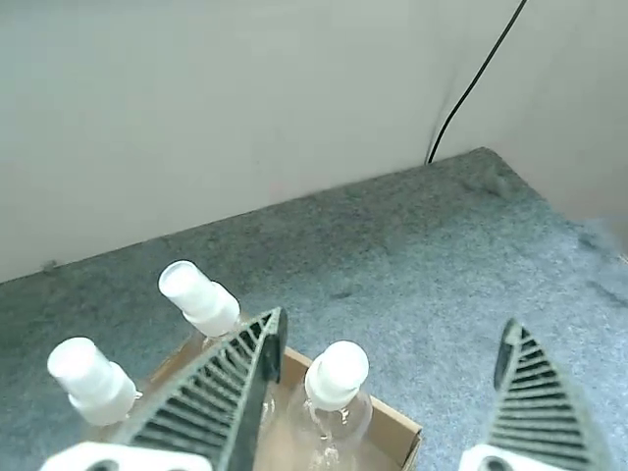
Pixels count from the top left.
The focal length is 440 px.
in the picture how much farther away the spot at pixel <256, 235> is than the spot at pixel <11, 392>
Roughly is fine.
The distance from the camera to the spot at pixel <256, 235> minus the distance to the spot at pixel <11, 392> comes out to 0.11 m.
From this vantage point, how far off is the spot at pixel <235, 311>? Roughly is fine.
Seen from the camera, the spot at pixel <235, 311> lies at a depth of 0.21 m.
For this image, determine the depth of the spot at pixel <35, 162>. Roughly is fine.
The spot at pixel <35, 162> sits 0.32 m from the camera.
Where along the depth axis is the spot at pixel <104, 51>, counting from the camera? Roughly is fine.
The distance from the camera to the spot at pixel <104, 51> is 0.29 m.
What is the direct line distance between the spot at pixel <104, 51> and the spot at pixel <428, 97>? Roughly is fine.
Going straight from the spot at pixel <104, 51> to the spot at pixel <428, 97> covers 0.28 m.
From the camera, how far is the spot at pixel <428, 97>? Roughly is fine.
The spot at pixel <428, 97> has a depth from the camera of 0.43 m.
Estimate how far from the lens the spot at pixel <208, 386> is. Roughly is fine.
The camera is separated from the spot at pixel <208, 386> by 0.09 m.
